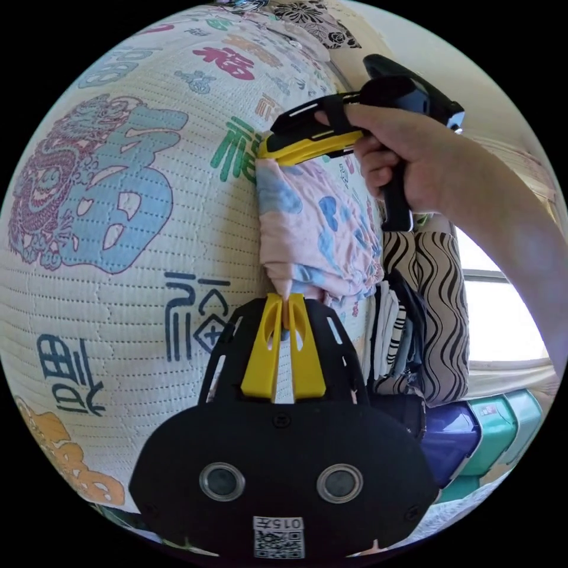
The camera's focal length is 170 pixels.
- farther of the surface at x=166, y=286 and the surface at x=248, y=216: surface at x=248, y=216
- the surface at x=420, y=228 camera depth (centimetres): 96.6
- the surface at x=147, y=345 distance from viewpoint (centimetres): 10.7
- farther item, the surface at x=205, y=210 vs the surface at x=151, y=199: surface at x=205, y=210
